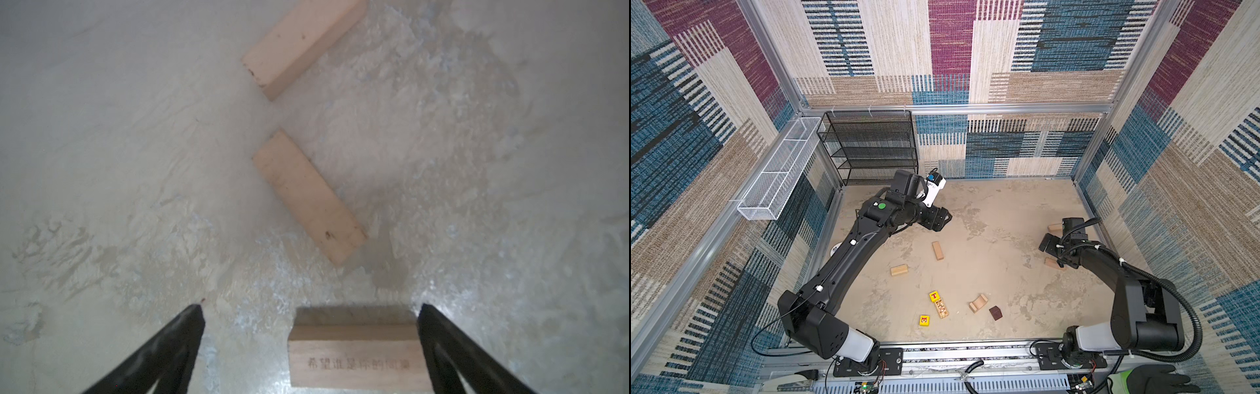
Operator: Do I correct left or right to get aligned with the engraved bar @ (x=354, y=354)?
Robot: right
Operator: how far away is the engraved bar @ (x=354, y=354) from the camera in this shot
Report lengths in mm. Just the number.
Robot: 119
